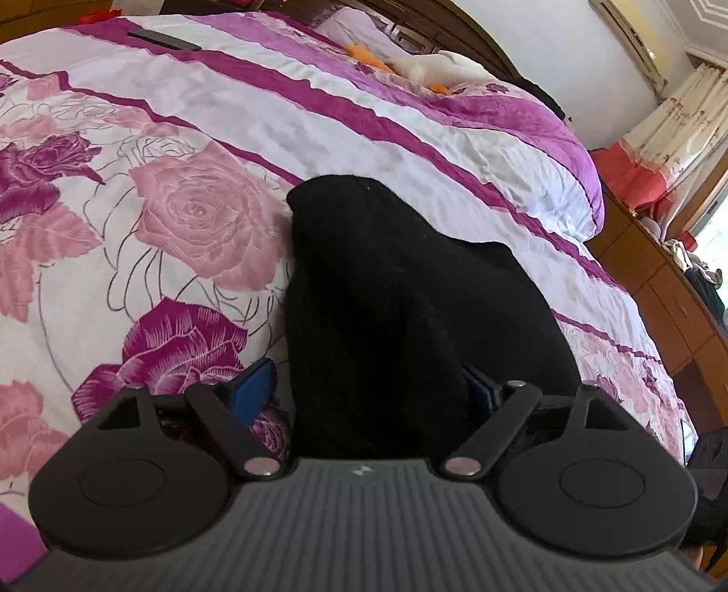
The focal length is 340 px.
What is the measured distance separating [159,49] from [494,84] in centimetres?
117.5

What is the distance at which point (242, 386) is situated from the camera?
0.103 meters

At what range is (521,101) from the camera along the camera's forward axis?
1.015m

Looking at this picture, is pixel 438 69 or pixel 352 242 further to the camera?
pixel 438 69

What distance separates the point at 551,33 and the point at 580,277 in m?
2.035

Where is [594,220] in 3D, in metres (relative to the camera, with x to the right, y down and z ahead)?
(0.829, -0.234, 1.003)

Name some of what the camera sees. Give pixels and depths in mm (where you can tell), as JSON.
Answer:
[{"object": "small black knitted garment", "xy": [391, 283]}, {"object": "bed", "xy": [409, 119], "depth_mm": 668}]

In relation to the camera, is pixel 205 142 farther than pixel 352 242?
Yes

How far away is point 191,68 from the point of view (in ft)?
1.086

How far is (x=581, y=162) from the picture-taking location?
888mm

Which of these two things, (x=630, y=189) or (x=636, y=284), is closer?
(x=636, y=284)

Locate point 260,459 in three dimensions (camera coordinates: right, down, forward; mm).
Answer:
(-21, 36, 61)

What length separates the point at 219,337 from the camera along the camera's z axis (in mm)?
135

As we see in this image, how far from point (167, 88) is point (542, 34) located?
90.37 inches

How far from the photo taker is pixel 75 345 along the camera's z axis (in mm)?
92

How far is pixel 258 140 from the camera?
0.277 metres

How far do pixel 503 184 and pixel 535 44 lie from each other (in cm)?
173.8

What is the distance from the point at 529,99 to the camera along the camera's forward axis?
103.1cm
